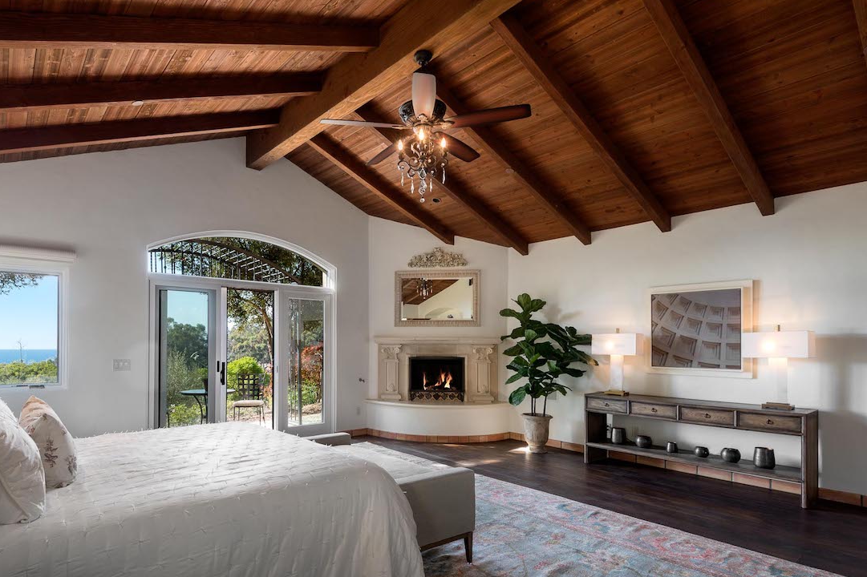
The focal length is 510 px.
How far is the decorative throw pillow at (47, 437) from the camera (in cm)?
214.6
